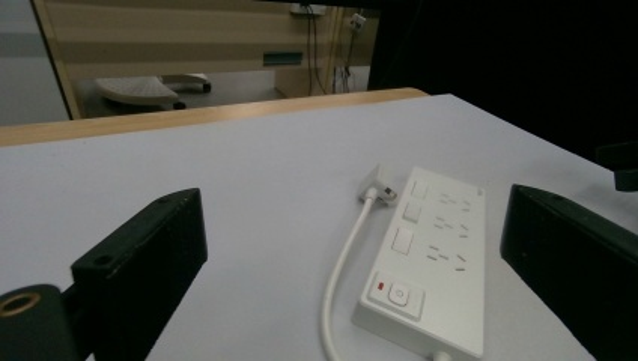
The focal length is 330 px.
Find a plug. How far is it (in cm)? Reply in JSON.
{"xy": [375, 182], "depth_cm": 33.8}
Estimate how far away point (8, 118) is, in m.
1.137
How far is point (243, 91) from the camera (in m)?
2.188
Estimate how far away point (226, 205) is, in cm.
32.5
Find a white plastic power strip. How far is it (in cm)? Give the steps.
Pixel: (422, 301)
Edge pixels: (381, 245), (484, 284)
Span in the image = √((484 − 381)² + (284 − 245)²) = 110 px
Physical span ≈ 8.4 cm
Depth = focal length × physical span / span in the image = 330 × 8.4 / 110 = 25.2 cm
